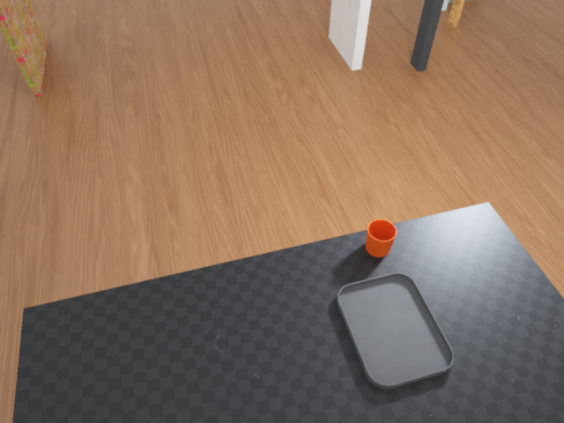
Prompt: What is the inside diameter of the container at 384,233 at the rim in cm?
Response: 5.9

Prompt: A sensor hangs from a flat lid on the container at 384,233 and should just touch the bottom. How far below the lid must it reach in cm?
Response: 6.1

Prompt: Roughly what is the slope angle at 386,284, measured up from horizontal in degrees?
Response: 1

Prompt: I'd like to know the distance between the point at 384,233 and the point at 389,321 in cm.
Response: 21.0

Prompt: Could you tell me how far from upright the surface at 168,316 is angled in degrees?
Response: 90

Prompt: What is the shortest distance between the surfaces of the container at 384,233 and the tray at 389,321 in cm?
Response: 5.3

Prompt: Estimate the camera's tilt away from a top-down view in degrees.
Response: 41

